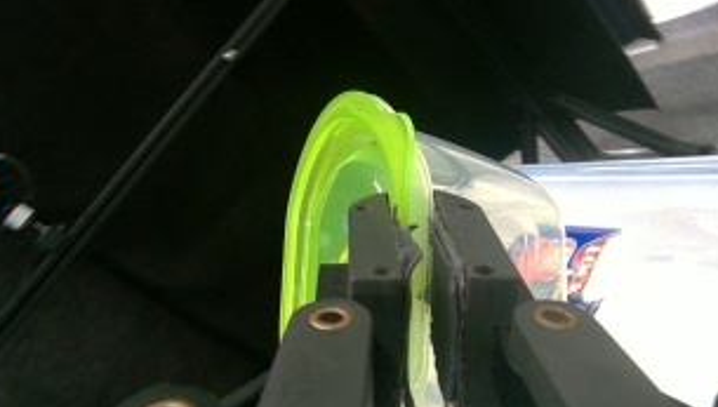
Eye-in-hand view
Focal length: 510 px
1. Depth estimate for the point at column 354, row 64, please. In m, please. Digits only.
1.338
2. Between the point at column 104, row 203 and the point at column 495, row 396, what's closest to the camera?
point at column 495, row 396
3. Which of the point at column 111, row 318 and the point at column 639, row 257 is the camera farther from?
point at column 111, row 318
